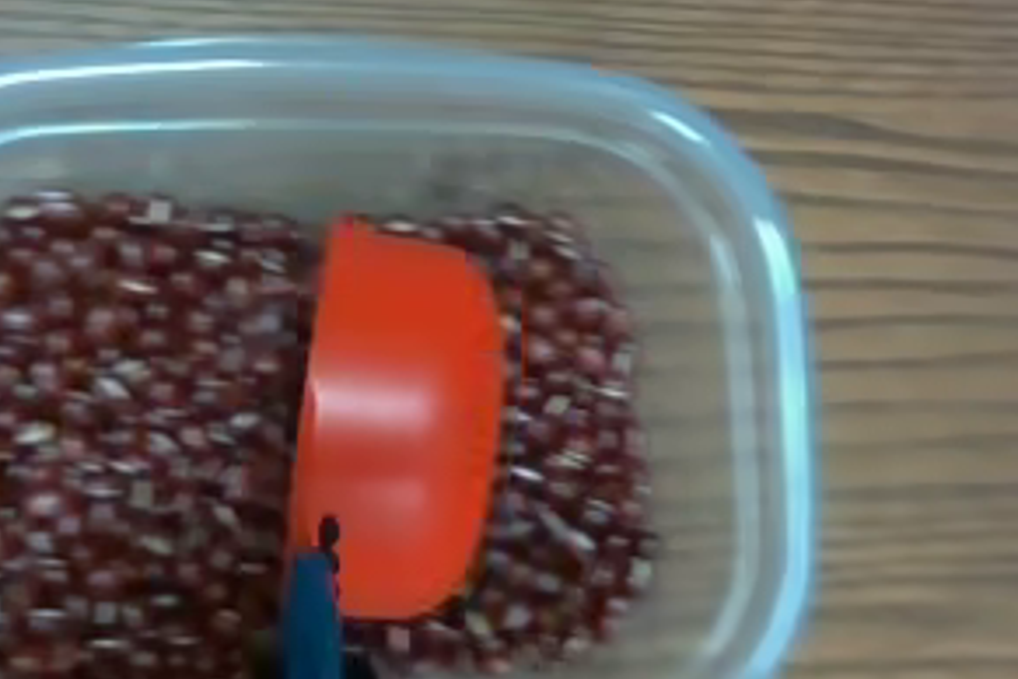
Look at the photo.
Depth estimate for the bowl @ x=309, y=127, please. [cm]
Close to 18.2 cm.
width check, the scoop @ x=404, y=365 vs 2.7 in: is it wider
No.
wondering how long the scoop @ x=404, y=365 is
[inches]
2.3 in or so.
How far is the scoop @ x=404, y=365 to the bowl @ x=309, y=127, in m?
That's roughly 0.048 m.
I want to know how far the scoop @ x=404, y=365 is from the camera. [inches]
Around 6.3 in.
